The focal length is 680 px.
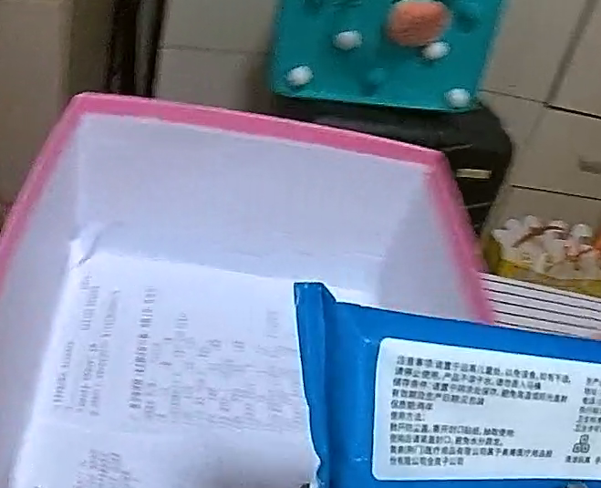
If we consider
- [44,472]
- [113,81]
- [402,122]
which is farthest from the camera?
[113,81]

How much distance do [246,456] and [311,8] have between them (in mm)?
662

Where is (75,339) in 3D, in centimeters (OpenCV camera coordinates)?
(-12.4, 4.8, 35.6)

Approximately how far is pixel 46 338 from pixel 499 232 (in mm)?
1153

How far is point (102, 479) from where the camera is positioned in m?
0.293

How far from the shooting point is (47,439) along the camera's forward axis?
0.995 ft

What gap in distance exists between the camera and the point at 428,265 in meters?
0.355

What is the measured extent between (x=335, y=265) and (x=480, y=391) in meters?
0.274

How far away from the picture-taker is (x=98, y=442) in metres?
0.309

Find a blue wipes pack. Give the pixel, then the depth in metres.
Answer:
(513, 453), 0.144 metres

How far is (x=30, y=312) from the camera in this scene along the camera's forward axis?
0.975 ft

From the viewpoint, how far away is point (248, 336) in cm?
38.2

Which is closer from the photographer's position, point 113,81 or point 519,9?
point 519,9

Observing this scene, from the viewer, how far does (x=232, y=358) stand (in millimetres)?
367

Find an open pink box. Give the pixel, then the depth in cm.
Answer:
(267,129), 36.2 cm

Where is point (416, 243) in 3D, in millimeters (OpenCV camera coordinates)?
(64, -1, 376)

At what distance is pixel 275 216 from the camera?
0.395 metres

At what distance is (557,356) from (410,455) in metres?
0.042

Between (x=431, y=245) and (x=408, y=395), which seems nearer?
(x=408, y=395)
